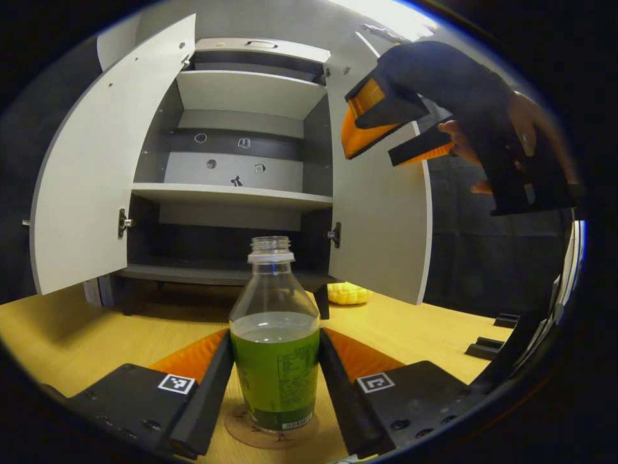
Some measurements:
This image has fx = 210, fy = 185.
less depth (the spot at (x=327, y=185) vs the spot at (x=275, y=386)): the spot at (x=275, y=386)
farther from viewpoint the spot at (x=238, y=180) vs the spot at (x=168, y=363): the spot at (x=238, y=180)
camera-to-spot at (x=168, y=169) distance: 58 cm
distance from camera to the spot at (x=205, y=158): 63 cm
